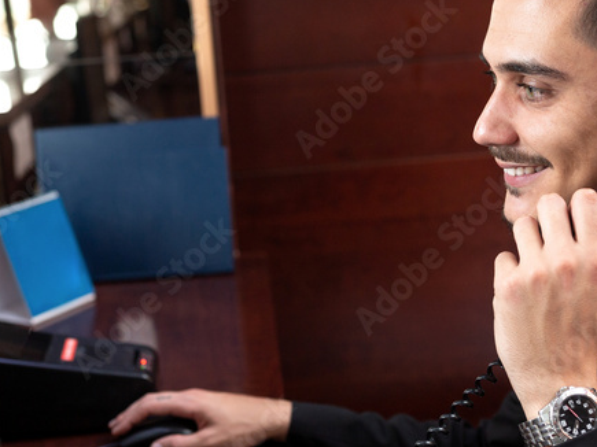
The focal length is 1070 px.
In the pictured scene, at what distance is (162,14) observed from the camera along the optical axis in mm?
2880

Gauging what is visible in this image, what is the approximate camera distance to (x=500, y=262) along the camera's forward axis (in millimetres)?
1082

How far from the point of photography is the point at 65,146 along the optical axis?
2251mm

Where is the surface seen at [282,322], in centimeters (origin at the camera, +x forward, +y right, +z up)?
(305, -5, -29)

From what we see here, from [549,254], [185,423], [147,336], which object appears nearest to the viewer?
[549,254]

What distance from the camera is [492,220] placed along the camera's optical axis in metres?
3.03

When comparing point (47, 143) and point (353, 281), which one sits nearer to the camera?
point (47, 143)

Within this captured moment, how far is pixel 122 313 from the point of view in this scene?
6.93 ft

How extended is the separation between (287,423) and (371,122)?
1.54 metres

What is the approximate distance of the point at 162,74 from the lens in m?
2.91

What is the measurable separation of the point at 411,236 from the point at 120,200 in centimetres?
104

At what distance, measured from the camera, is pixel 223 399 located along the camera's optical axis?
5.05 feet

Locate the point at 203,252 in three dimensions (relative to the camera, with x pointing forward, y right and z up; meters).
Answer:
(2.30, -0.20, -0.06)

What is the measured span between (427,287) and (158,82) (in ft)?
3.10

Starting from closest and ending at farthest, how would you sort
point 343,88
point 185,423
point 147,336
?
point 185,423 < point 147,336 < point 343,88

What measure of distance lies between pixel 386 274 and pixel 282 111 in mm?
548

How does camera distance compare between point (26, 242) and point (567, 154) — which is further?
point (26, 242)

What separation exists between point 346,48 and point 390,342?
84 centimetres

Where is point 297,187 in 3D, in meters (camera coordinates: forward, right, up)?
(2.98, 0.00, 0.10)

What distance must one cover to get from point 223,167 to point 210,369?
59cm

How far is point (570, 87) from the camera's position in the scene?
120 centimetres

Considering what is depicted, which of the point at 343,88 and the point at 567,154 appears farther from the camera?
the point at 343,88

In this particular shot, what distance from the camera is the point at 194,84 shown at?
115 inches
